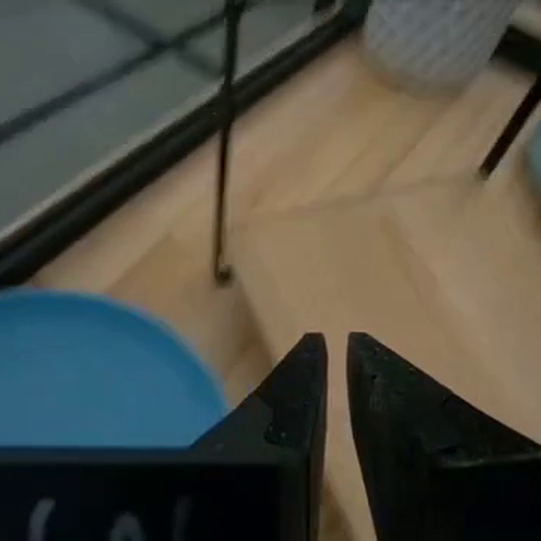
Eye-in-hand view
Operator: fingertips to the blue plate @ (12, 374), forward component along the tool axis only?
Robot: The blue plate @ (12, 374): 4.6 inches.
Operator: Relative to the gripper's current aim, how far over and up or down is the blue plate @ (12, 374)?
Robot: 6.2 inches to the left and 3.0 inches down in the tool frame.
